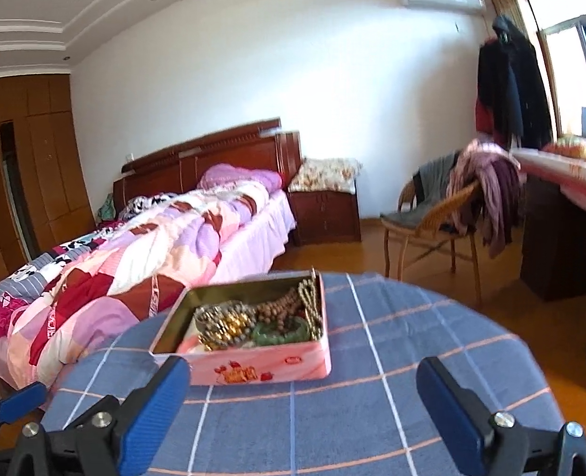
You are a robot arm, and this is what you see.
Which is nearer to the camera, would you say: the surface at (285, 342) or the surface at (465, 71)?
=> the surface at (285, 342)
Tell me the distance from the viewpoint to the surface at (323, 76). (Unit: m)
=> approx. 2.23 m
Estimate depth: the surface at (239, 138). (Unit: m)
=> approx. 2.41 m
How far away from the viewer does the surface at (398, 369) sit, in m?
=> approx. 0.25 m
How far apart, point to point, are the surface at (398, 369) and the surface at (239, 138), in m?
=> approx. 2.44 m
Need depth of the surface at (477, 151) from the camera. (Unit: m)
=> approx. 0.95 m
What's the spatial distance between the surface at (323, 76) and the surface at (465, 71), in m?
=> approx. 1.29 m
